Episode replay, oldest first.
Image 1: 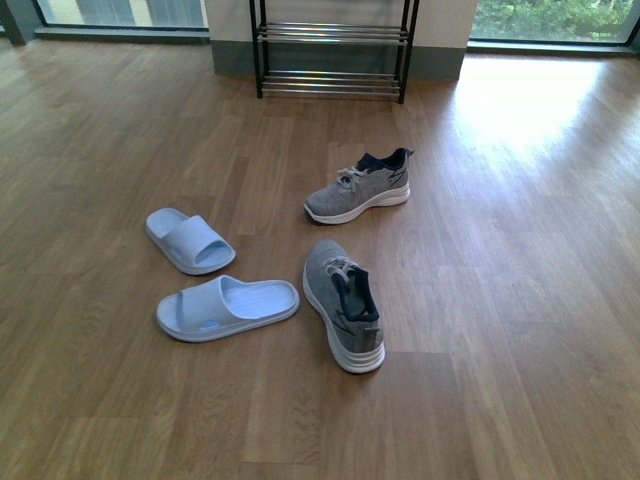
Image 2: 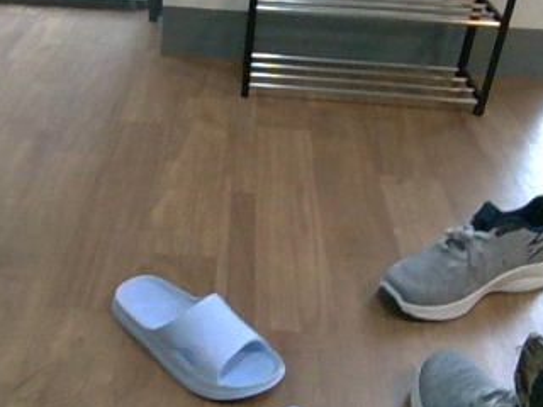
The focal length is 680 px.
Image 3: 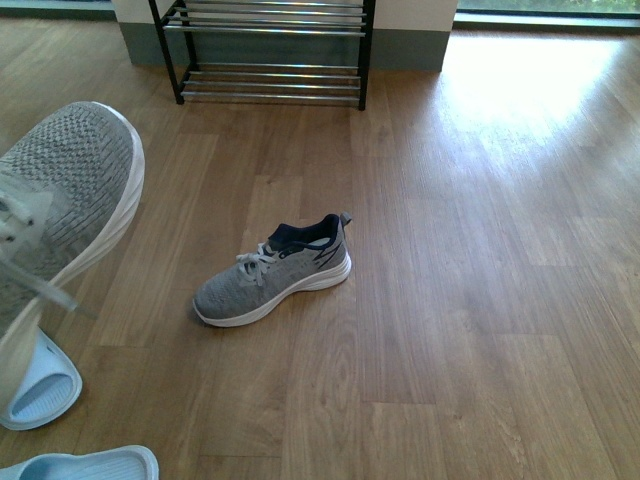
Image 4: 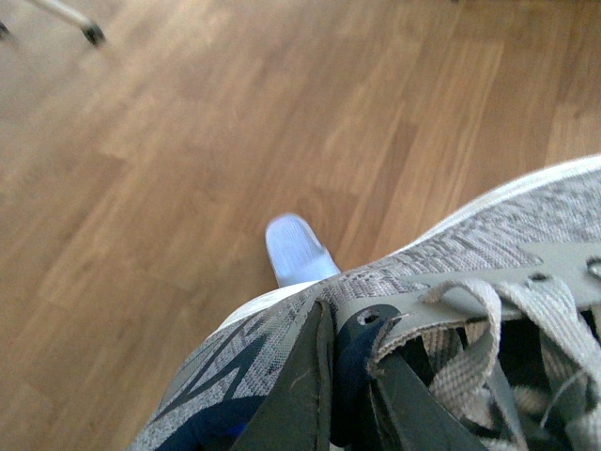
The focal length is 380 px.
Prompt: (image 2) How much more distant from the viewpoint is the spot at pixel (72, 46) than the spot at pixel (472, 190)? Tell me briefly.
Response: I'd say 0.46 metres.

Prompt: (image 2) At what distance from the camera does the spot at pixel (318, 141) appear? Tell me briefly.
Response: Roughly 1.26 metres.

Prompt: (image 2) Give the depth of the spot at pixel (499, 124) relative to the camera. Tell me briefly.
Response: Depth: 1.39 metres.

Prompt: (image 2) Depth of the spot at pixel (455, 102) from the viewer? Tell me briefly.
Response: About 1.46 metres from the camera.

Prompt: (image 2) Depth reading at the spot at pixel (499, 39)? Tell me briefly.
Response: The spot at pixel (499, 39) sits about 1.44 metres away.

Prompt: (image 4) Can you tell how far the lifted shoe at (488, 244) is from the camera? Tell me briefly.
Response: Approximately 0.12 metres.

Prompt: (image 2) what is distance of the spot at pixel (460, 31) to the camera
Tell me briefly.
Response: Approximately 1.57 metres.

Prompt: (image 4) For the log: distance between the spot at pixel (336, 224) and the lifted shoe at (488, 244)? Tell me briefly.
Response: Straight line: 0.51 metres.

